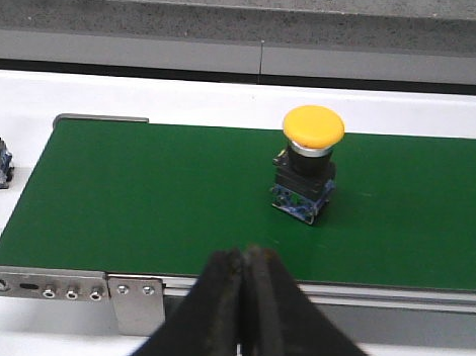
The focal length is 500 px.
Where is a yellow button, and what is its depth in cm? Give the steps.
Pixel: (313, 125)
Opposite edges: (284, 126), (343, 126)
Size in the image = 343 - 284 = 59 px
Actual size ≈ 3.8 cm
Depth = focal length × actual size / size in the image = 500 × 3.8 / 59 = 32.2 cm
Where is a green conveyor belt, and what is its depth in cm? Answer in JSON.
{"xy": [124, 196], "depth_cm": 34.1}
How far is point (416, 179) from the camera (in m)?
0.367
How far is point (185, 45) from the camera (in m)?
0.546
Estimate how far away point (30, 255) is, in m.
0.302
